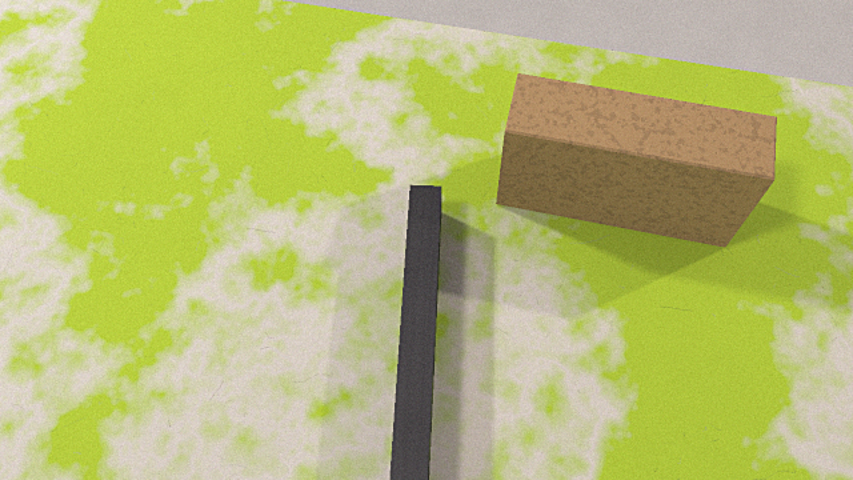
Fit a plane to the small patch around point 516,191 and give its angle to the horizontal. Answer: approx. 90°
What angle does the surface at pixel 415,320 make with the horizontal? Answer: approx. 0°
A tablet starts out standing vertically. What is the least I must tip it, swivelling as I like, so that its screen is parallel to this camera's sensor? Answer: approx. 63°
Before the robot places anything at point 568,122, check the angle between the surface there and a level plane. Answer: approx. 0°
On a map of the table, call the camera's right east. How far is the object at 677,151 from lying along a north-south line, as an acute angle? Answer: approx. 74°
